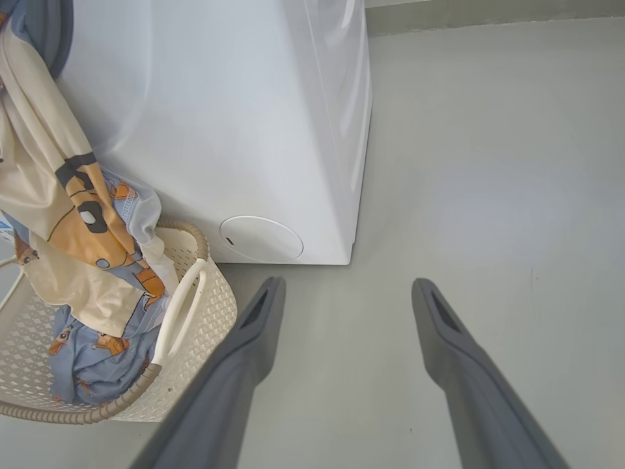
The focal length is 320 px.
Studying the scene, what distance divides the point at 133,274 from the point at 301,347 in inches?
9.15

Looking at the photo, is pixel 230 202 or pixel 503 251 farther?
pixel 503 251

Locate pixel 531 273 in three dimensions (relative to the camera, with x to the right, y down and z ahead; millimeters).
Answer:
(280, 50, 382)

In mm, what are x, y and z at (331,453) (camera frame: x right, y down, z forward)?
(20, 230, 330)

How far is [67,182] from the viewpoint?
314mm

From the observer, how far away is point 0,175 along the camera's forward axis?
0.989 feet

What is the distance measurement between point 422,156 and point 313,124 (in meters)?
0.342

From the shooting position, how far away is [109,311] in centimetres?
42.6

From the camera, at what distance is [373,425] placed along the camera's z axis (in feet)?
1.099

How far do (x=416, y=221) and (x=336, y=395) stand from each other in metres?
0.263

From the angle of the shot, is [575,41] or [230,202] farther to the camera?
[575,41]

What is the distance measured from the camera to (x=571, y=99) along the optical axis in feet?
1.738

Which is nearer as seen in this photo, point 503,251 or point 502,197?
point 503,251

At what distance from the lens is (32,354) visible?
427 millimetres

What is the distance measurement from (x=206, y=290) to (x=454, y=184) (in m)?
0.393

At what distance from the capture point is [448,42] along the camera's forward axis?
72.5 centimetres

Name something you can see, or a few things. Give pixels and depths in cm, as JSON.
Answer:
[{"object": "basket", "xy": [208, 306], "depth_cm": 35.6}, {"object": "washing machine", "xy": [215, 131], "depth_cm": 27.8}]

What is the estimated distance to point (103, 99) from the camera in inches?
11.56
